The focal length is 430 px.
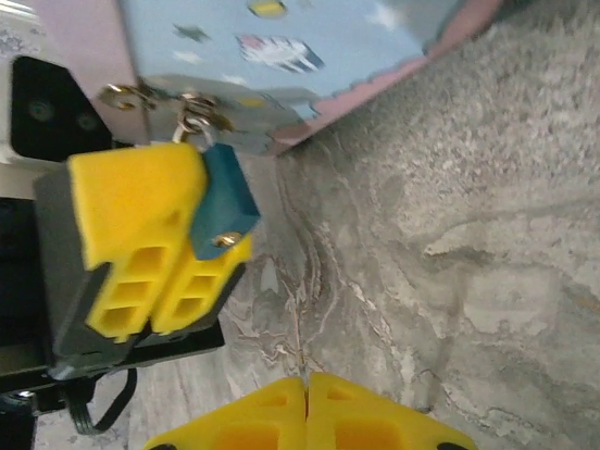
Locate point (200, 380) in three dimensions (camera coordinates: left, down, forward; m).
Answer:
(0.075, 0.118, 0.316)

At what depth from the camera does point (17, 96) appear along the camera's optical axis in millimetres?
153

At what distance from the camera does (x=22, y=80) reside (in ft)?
0.507

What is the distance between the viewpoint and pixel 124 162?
0.314 feet

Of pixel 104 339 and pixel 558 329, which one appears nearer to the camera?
pixel 558 329

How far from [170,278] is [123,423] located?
2.299 ft

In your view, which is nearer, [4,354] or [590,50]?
[590,50]

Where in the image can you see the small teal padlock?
[224, 199]

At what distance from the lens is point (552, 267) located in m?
0.084

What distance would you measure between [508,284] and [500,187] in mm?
22

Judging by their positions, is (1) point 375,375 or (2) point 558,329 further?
(1) point 375,375

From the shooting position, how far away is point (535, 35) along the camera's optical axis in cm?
9.3

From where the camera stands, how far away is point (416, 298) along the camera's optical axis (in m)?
0.119

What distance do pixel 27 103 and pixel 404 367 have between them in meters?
0.158

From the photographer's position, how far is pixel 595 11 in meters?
0.082

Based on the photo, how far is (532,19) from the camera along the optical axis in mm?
94

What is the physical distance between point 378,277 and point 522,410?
2.28 inches

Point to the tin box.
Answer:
(278, 42)

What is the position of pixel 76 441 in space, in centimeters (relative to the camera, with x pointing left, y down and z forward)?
(35.3, 34.3, 65.7)
